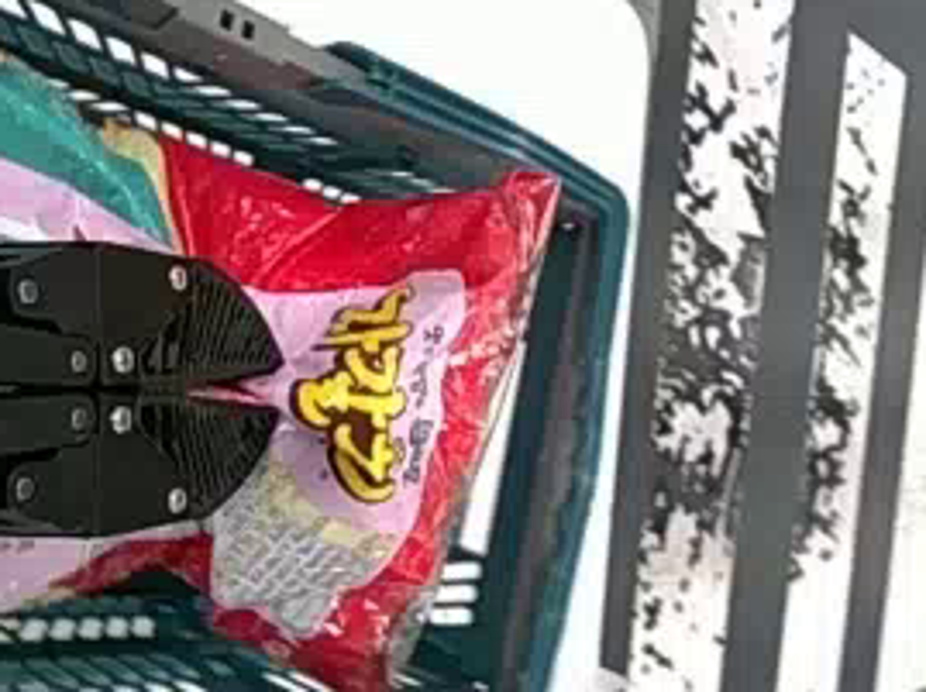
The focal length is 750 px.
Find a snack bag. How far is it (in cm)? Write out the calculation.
Pixel: (387, 280)
Edges: (251, 641), (353, 205)
Apparent span = sqrt((353 - 251)^2 + (641 - 205)^2) = 448 px
Real span ≈ 15.6 cm
Distance = focal length * real span / apparent span = 750 * 15.6 / 448 = 26.1 cm
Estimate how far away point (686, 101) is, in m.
1.744
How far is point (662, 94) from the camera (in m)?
1.686
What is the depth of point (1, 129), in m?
0.203
